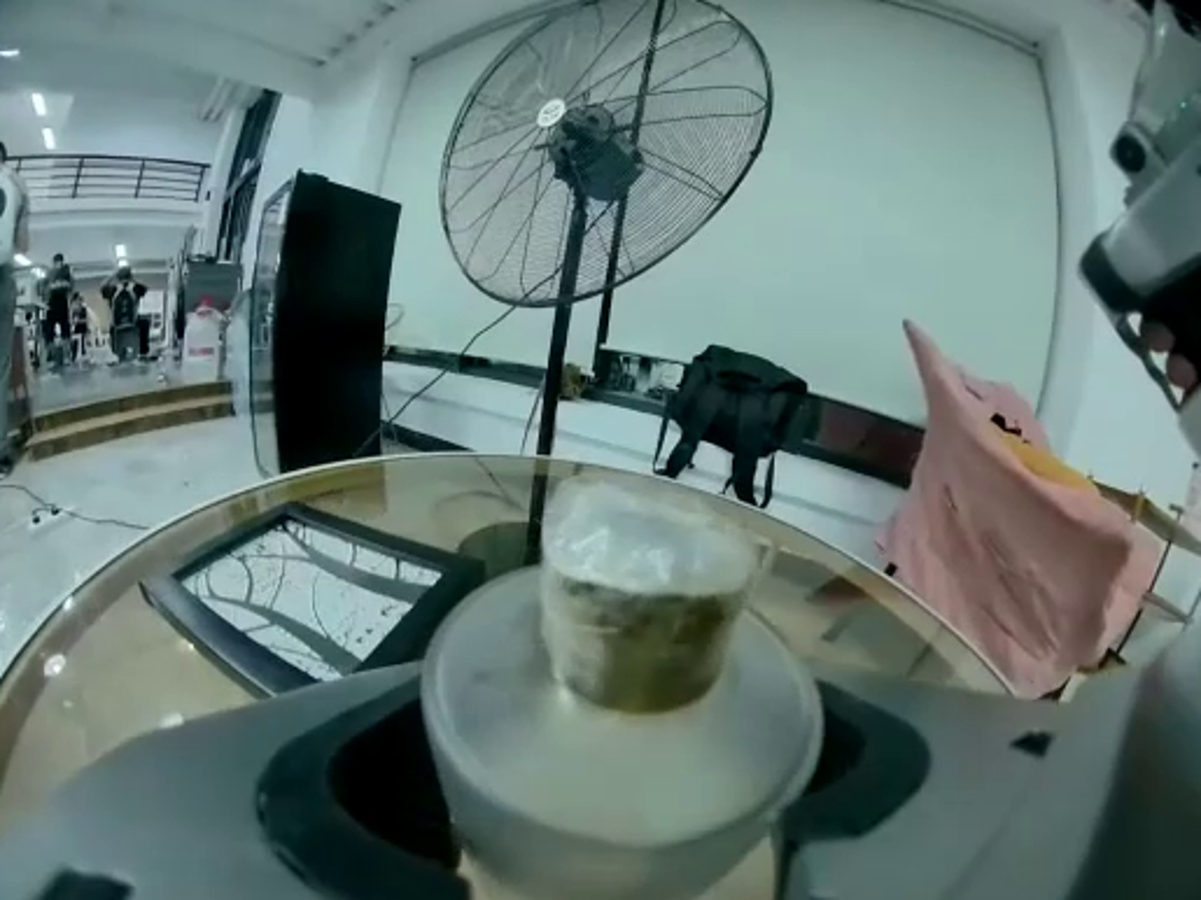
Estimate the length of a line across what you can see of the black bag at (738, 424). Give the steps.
Real size ≈ 45.2 cm
Edges: (665, 401), (790, 441)
Size in the image = √((790 - 665)² + (441 - 401)²) = 131 px
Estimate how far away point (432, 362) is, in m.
1.952
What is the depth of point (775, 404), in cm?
106.3
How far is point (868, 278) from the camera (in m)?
0.984
